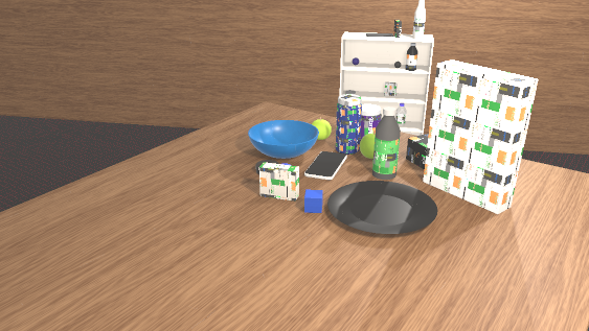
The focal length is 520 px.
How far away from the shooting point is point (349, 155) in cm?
141.6

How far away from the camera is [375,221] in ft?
3.567

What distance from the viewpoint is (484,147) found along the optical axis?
1.101 m

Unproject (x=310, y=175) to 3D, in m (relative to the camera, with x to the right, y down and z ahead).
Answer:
(0.040, 0.026, 1.289)

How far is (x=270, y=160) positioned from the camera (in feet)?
4.401

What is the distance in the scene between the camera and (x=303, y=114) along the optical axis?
1.721m

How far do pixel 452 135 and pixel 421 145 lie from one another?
0.540 ft

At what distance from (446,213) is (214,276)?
1.715 feet

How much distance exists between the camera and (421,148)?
4.338 feet

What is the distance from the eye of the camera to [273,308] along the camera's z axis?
84.7 centimetres

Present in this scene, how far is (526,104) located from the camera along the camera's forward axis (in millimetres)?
1030

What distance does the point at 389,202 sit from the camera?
1165 millimetres

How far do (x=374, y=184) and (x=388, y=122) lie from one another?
150 millimetres

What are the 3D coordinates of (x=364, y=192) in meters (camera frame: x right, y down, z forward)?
(0.164, 0.063, 1.200)

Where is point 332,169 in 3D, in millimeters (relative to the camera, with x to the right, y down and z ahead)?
(97, 11, 1313)

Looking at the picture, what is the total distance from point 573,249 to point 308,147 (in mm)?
663
